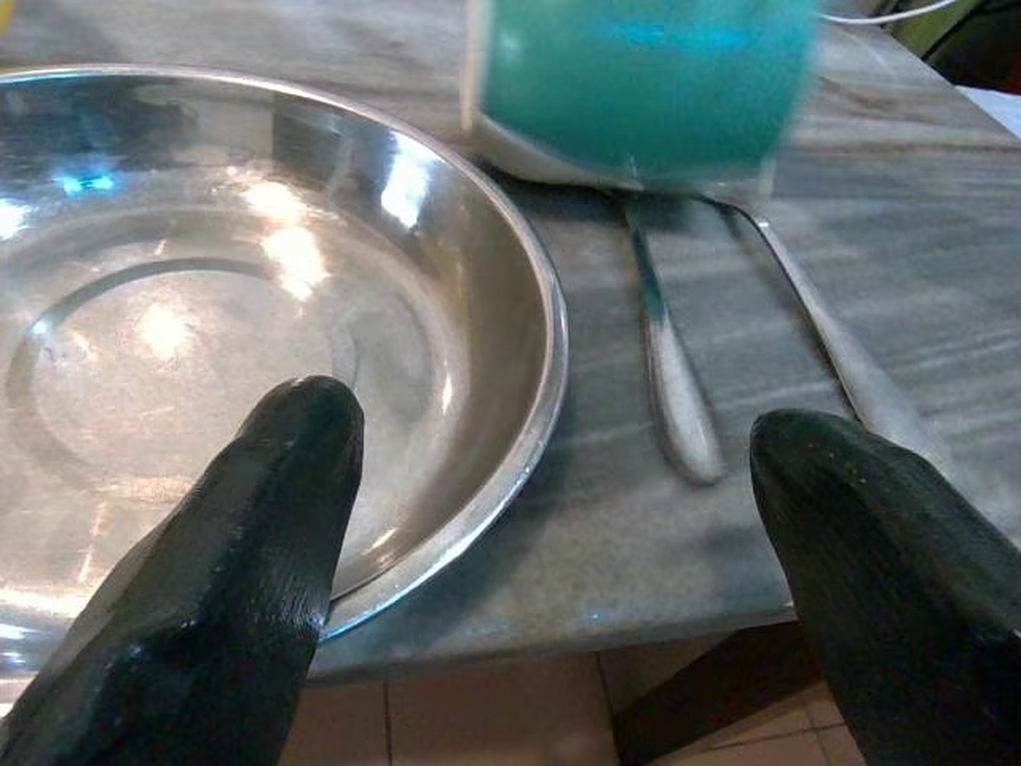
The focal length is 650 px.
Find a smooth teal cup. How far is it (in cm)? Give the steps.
Position in the image: (632, 94)
Opposite edges: (463, 94), (800, 94)
Size in the image = 800 − 463 = 337 px
True size ≈ 10.3 cm
Depth = focal length × true size / size in the image = 650 × 10.3 / 337 = 19.9 cm
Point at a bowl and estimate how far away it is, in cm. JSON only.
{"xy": [217, 235], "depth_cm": 17.8}
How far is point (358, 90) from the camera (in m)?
0.252
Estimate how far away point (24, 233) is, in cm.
15.6
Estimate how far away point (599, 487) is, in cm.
15.8
